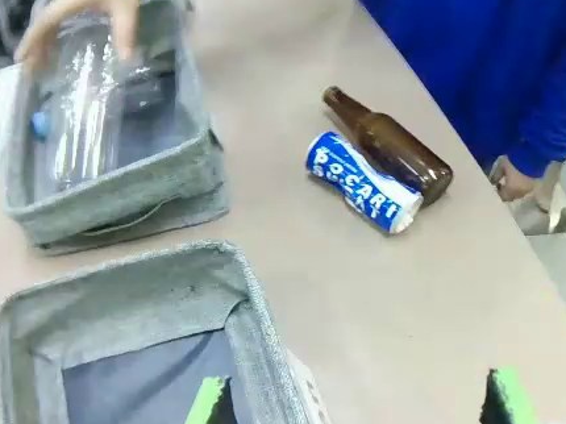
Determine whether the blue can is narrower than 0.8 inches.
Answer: no
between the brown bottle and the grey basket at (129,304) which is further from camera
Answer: brown bottle
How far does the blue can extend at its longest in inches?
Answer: 5.2
